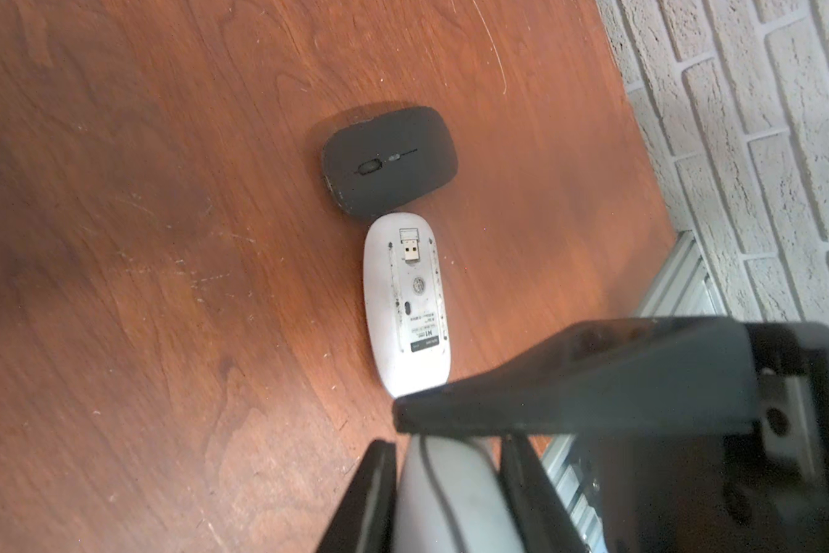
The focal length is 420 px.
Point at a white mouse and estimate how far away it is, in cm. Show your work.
Pixel: (400, 270)
Edge pixels: (366, 309), (443, 298)
Span in the image = √((443 - 366)² + (309 - 298)²) = 78 px
Physical span ≈ 5.2 cm
Depth = focal length · physical span / span in the image = 420 · 5.2 / 78 = 28.0 cm
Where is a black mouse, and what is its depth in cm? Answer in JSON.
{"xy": [388, 160], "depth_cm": 27.9}
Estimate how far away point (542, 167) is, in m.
0.420
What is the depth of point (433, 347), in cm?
26.8
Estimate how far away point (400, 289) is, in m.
0.260
